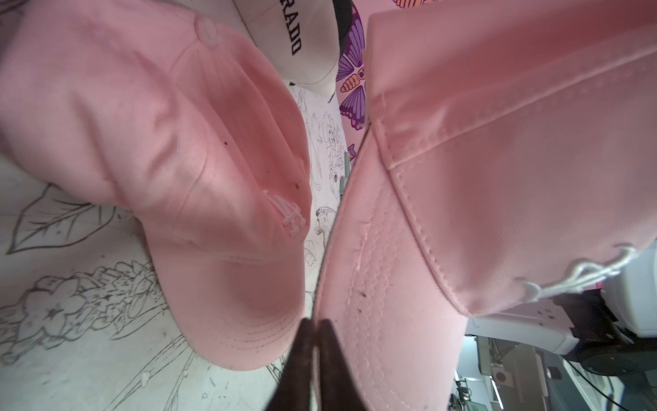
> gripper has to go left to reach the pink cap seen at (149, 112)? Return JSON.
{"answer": true}
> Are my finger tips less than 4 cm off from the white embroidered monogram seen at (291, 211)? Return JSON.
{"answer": false}
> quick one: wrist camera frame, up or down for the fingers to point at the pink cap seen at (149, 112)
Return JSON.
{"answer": "up"}
